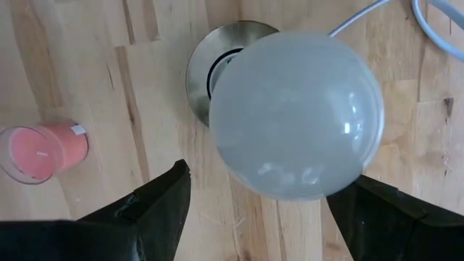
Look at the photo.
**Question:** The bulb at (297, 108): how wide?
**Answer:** 58 millimetres

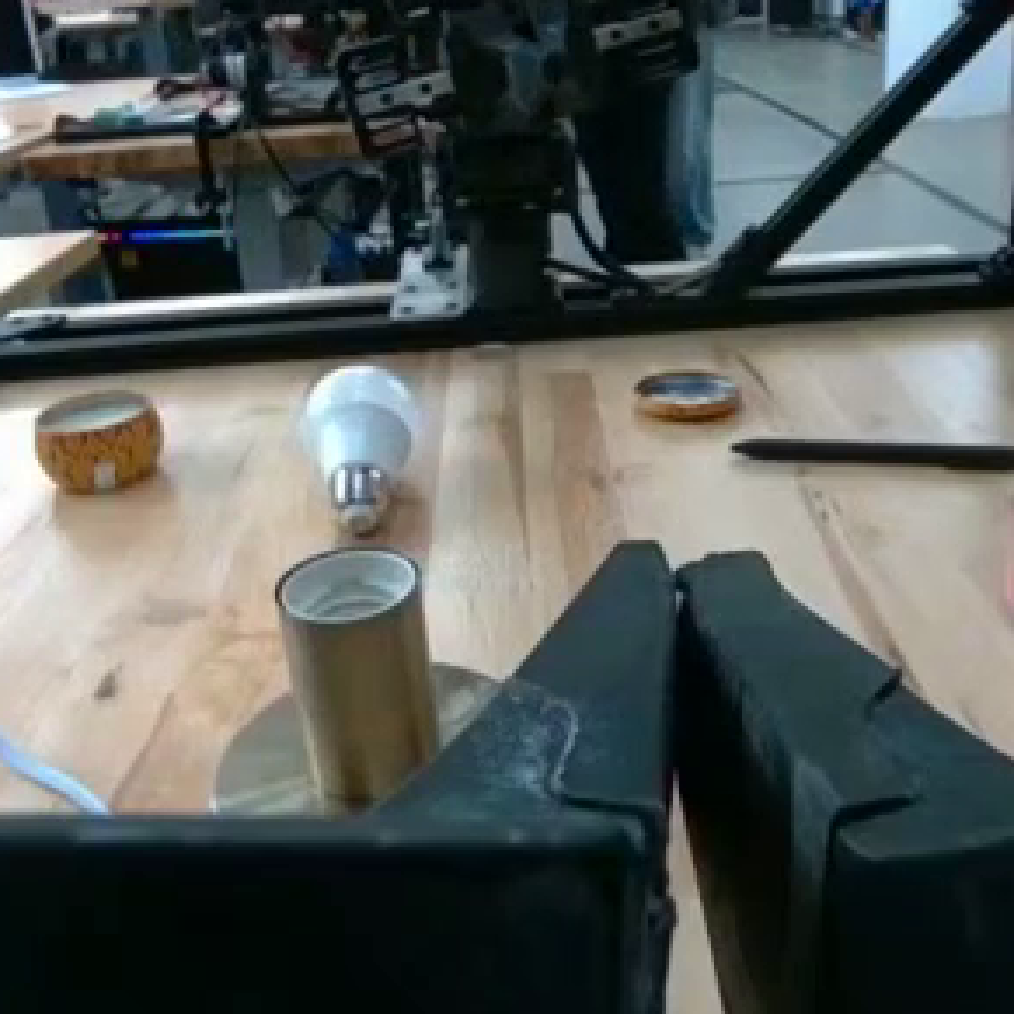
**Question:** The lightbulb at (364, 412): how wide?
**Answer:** 49 millimetres

